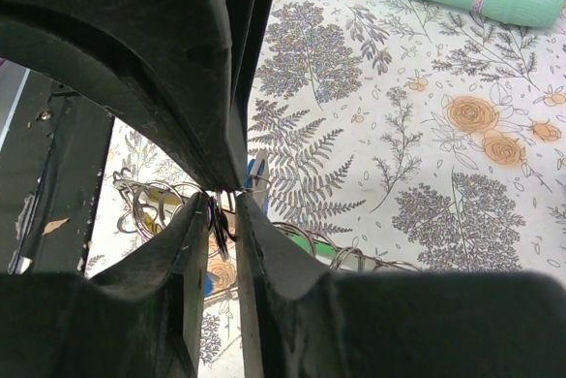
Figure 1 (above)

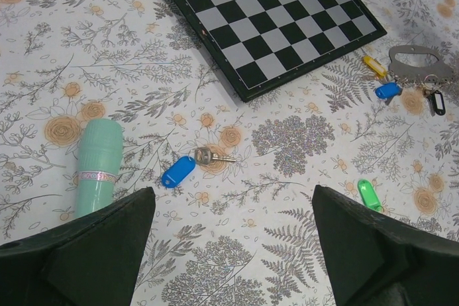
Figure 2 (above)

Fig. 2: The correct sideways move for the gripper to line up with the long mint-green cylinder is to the left.
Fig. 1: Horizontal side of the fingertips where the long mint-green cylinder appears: right
